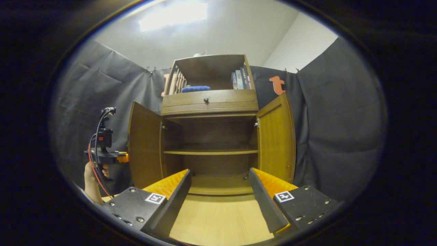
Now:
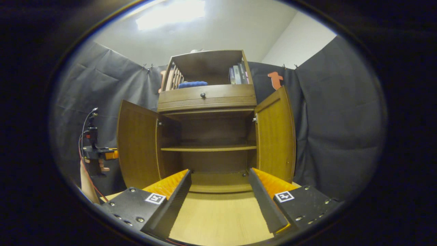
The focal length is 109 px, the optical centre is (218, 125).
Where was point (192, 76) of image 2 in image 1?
[194, 79]
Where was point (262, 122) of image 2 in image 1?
[263, 126]
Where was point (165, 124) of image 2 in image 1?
[168, 127]
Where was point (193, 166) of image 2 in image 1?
[195, 169]
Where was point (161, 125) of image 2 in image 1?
[164, 128]
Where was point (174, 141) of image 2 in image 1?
[177, 144]
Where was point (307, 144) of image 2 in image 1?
[308, 148]
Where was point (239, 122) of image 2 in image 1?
[241, 127]
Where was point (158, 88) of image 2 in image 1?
[161, 91]
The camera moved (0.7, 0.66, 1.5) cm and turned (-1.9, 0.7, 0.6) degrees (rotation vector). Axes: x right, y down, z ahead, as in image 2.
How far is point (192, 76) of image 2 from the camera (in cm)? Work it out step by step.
Match in image 1: (194, 79)
Lens distortion: too large to triangulate
Depth ≈ 100.1 cm
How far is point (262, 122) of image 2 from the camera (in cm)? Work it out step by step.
Match in image 1: (263, 126)
Lens distortion: small
Without the rotation = (263, 126) rotated by (1.9, -0.7, -0.6) degrees = (261, 122)
Shift in x = 261 - 262 = -1 px, too small to triangulate
Depth ≈ 48.1 cm
